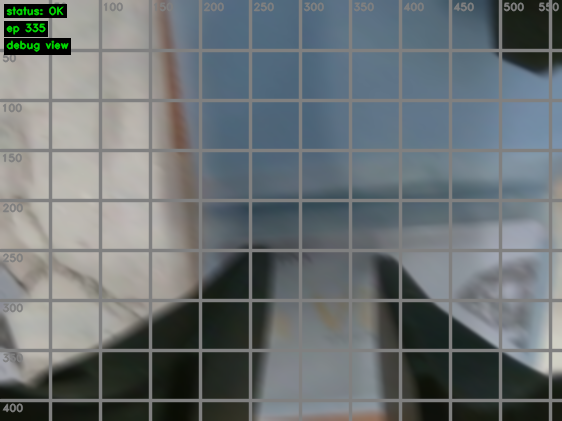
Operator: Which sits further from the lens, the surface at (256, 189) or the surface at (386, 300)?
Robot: the surface at (256, 189)
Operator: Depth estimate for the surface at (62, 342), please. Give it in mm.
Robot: approximately 178 millimeters
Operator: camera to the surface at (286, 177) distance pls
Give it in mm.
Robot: approximately 145 millimeters
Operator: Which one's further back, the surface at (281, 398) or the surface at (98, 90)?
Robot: the surface at (281, 398)
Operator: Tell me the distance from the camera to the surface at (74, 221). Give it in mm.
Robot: approximately 161 millimeters
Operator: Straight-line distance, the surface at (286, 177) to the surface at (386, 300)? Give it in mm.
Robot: approximately 46 millimeters
